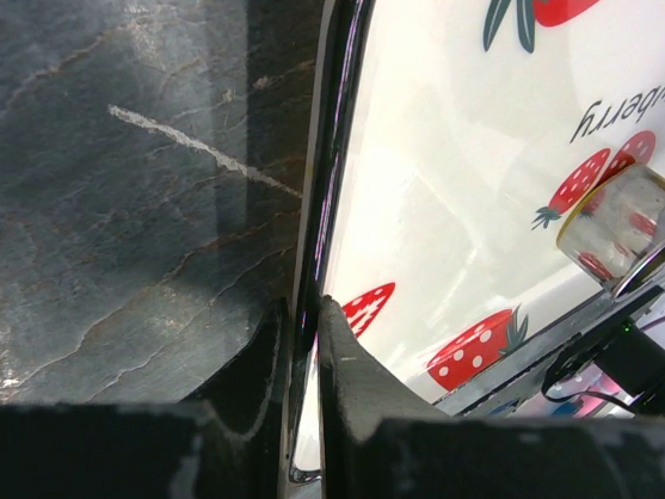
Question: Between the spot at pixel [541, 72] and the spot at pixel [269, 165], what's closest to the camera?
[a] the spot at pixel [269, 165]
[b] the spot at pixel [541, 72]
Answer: [a] the spot at pixel [269, 165]

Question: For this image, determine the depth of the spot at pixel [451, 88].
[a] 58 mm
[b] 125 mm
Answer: [b] 125 mm

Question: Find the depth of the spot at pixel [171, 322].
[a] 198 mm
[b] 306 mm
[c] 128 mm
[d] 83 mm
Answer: [c] 128 mm

